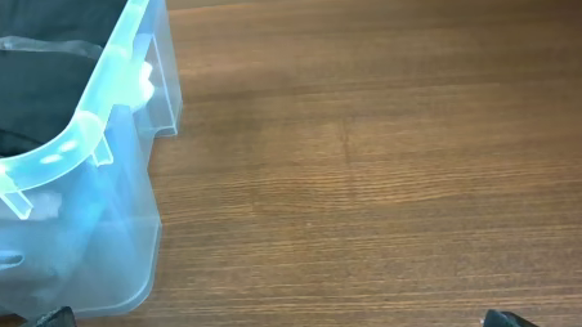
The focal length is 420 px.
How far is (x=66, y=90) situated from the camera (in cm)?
22.6

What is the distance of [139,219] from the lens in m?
0.24

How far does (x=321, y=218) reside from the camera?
0.976 ft

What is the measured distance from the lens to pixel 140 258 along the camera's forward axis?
245 millimetres

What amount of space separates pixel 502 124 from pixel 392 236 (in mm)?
163

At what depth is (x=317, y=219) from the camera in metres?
0.30

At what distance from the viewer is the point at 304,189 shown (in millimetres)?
319

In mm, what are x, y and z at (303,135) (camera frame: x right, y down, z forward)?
(11, -24, 365)

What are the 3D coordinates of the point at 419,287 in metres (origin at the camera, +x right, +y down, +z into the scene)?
(0.079, 0.076, 0.254)

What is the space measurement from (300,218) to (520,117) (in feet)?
0.73

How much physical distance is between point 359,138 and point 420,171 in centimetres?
6.1

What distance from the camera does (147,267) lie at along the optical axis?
0.26 meters

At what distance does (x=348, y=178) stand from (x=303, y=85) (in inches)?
5.40

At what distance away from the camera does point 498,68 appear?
1.401 feet

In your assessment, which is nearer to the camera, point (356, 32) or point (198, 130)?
point (198, 130)

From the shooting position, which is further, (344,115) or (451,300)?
(344,115)

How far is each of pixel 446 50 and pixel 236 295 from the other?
1.155 feet

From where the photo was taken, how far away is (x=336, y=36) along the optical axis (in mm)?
495

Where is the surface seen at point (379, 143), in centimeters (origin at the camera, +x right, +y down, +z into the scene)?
(7.4, -1.7, 35.3)

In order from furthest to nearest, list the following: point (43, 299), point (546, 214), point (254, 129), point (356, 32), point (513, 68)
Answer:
point (356, 32)
point (513, 68)
point (254, 129)
point (546, 214)
point (43, 299)

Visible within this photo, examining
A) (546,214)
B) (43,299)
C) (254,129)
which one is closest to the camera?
(43,299)

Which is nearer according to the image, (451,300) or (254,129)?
(451,300)

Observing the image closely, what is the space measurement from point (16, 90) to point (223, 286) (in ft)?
0.53
